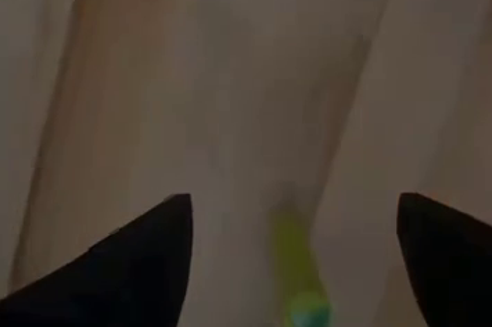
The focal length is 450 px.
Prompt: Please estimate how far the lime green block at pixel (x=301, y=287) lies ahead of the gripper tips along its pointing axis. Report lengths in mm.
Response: ~33 mm

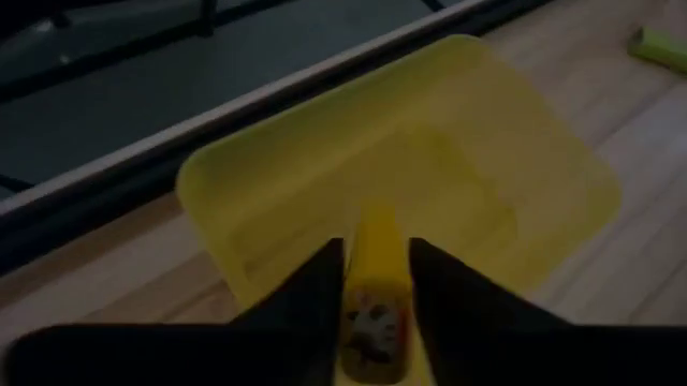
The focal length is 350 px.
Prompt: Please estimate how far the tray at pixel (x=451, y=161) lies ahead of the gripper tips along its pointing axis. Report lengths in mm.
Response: ~131 mm

